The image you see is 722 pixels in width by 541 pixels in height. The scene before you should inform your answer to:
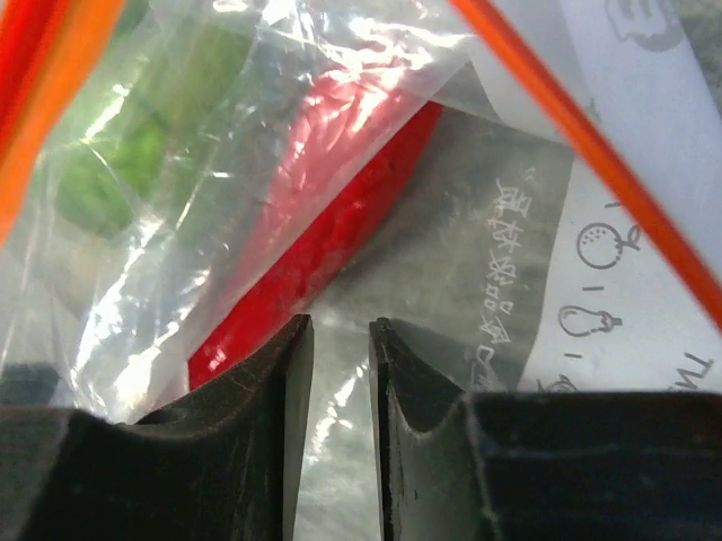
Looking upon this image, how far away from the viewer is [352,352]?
0.531 ft

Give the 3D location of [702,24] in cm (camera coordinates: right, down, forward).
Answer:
(6.5, -4.7, 9.2)

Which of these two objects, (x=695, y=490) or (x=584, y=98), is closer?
(x=695, y=490)

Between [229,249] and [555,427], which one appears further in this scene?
[229,249]

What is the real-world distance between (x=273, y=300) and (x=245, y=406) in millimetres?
63

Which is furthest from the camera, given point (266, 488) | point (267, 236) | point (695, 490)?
point (267, 236)

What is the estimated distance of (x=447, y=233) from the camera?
0.132 metres

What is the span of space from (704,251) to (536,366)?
1.86 inches

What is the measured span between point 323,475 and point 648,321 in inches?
5.09

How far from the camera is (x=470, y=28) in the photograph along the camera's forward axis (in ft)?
0.345

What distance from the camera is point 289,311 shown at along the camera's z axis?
145 mm

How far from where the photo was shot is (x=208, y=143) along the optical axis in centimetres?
13.2

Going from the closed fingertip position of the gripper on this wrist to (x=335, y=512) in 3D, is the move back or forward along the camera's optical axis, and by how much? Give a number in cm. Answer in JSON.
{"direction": "forward", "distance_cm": 3.9}

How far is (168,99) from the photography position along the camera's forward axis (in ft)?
0.447

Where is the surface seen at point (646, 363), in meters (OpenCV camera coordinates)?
(0.065, 0.021, 0.110)

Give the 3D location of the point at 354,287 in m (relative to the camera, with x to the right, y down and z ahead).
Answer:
(-0.002, 0.005, 0.154)

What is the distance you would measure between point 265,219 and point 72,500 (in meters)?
0.100

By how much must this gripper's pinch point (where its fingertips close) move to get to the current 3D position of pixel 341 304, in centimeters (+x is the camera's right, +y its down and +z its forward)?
(0.0, -0.7, 1.0)

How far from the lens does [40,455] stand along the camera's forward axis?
0.104 ft

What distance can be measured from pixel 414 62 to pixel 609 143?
0.149ft

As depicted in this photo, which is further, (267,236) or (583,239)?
(267,236)

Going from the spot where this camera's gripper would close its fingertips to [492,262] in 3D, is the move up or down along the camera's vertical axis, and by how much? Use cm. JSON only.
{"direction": "up", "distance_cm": 2.0}

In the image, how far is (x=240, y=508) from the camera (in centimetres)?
6.2

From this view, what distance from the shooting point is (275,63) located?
0.121m

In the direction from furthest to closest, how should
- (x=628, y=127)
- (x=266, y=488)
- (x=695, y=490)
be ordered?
(x=628, y=127) → (x=266, y=488) → (x=695, y=490)

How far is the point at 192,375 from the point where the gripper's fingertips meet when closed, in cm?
5.1

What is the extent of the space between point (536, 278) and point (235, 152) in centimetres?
8.4
